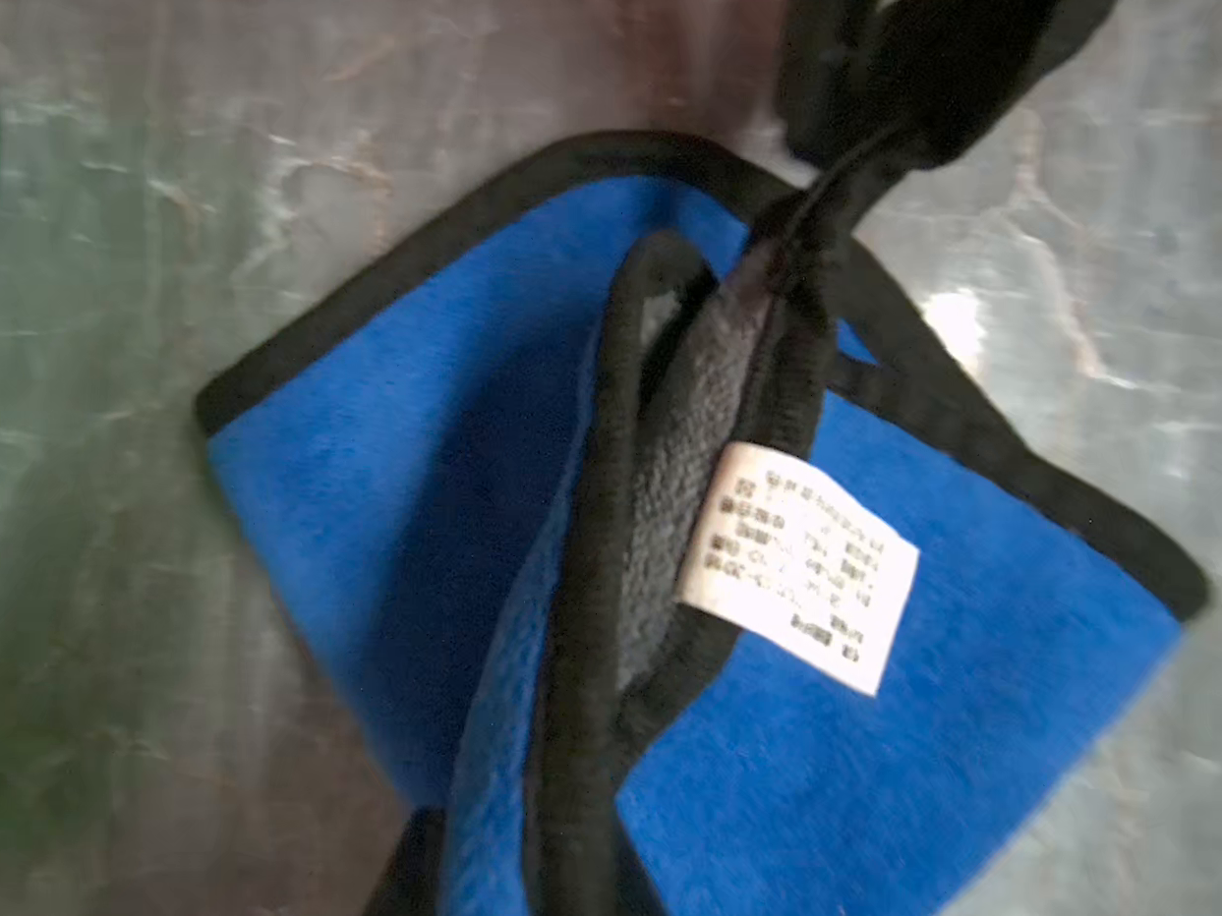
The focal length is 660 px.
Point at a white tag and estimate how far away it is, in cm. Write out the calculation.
Position in the image: (798, 566)
Endpoints: (767, 638), (842, 488)
Apparent size = √((842 - 767)² + (638 - 488)²) = 168 px
Real size ≈ 2.7 cm
Distance = focal length × real size / apparent size = 660 × 2.7 / 168 = 10.6 cm
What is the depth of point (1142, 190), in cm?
14.7
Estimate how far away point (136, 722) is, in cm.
15.2
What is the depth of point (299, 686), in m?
0.15
